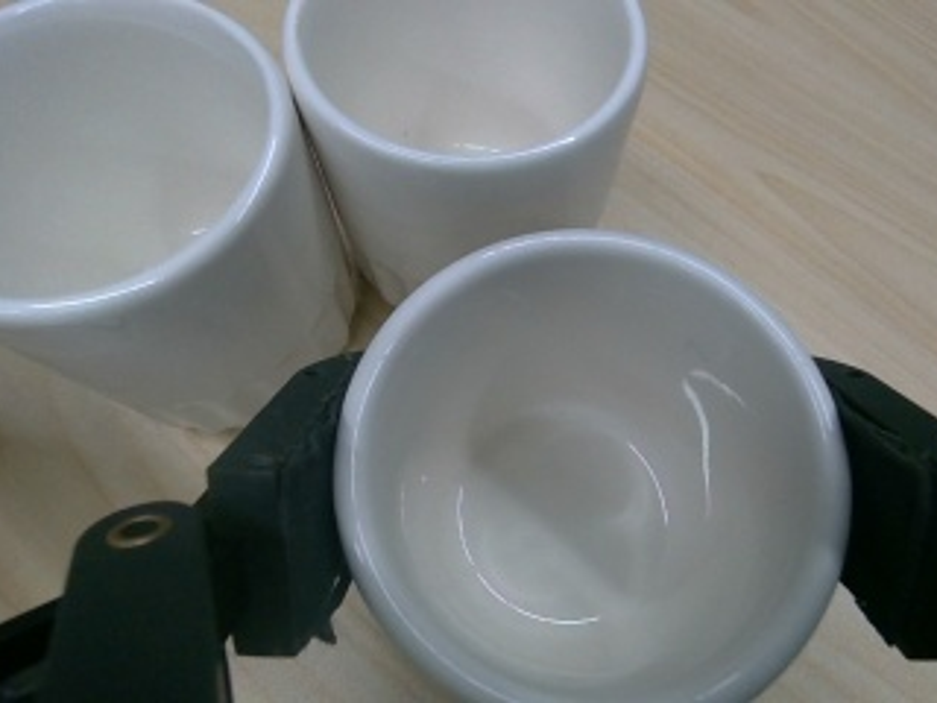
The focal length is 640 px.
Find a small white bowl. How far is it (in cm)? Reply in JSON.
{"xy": [587, 364], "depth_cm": 9.9}
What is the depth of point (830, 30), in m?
0.211
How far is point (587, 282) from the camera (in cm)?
8.7
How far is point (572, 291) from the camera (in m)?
0.089
